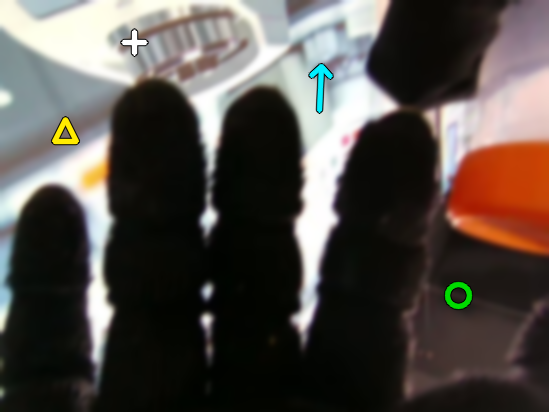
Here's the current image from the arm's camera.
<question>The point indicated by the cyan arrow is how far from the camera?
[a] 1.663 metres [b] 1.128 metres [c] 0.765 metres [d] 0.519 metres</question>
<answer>b</answer>
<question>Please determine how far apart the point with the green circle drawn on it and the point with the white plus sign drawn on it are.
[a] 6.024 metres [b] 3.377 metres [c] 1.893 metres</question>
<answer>b</answer>
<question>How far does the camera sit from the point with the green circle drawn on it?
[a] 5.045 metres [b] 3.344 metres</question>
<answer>b</answer>
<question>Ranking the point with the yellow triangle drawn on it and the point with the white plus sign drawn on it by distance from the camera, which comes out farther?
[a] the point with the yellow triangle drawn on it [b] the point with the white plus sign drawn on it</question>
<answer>b</answer>
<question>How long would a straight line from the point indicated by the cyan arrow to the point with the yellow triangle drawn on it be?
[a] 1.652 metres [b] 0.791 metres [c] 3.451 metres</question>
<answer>b</answer>
